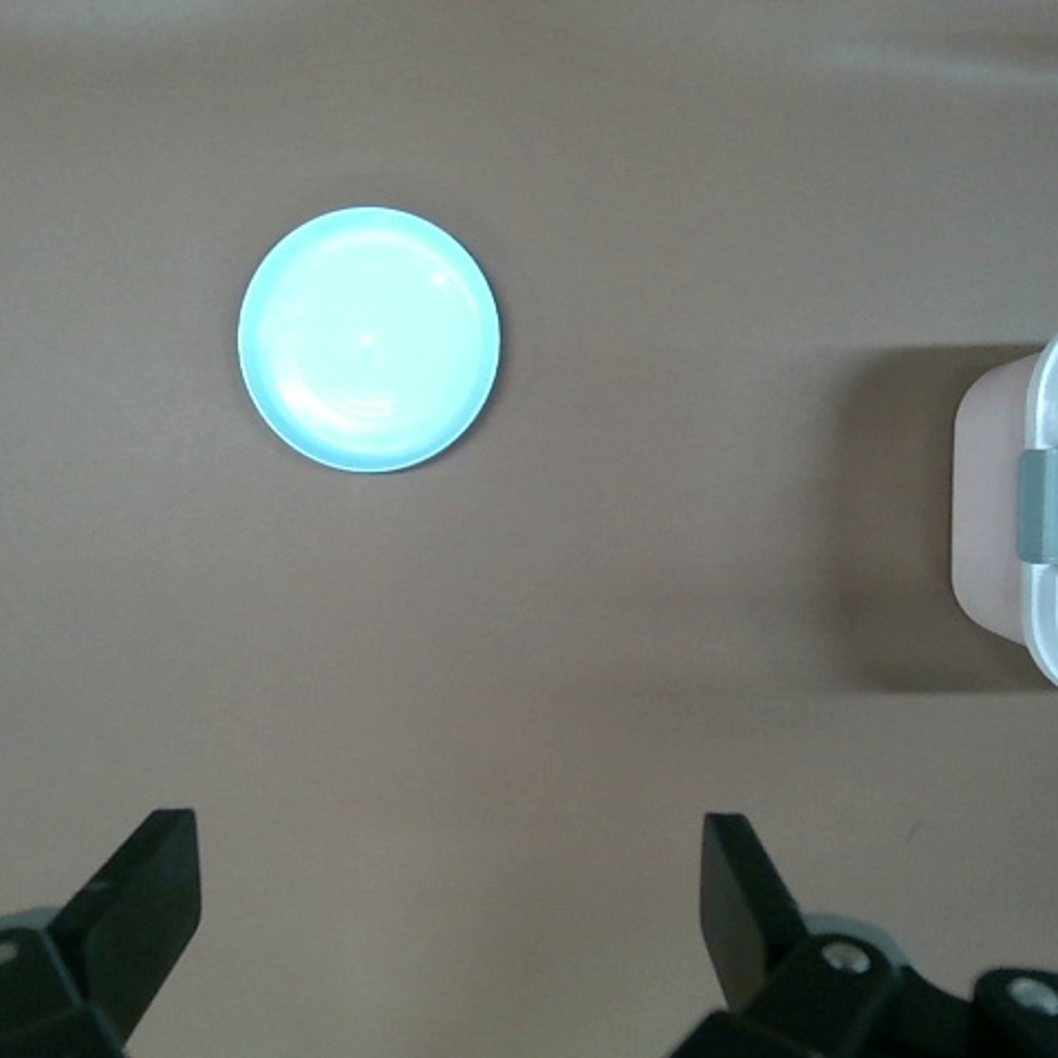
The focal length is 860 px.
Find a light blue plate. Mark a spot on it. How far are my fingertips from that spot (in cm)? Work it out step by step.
Where the fingertips would meet: pixel (449, 861), depth ~ 16.4 cm
Light blue plate: pixel (371, 329), depth ~ 61.7 cm
Forward = object depth - fingertip depth = 61.7 - 16.4 = 45.3 cm
Right of the fingertips ~ -8.5 cm
Down from the fingertips ~ -21.3 cm
Straight-line distance = sqrt(forward**2 + right**2 + down**2) = sqrt(45.3**2 + (-8.5)**2 + (-21.3)**2) = 50.8 cm
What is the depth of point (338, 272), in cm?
61.4
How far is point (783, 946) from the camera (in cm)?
11.3
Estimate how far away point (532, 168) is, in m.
0.614
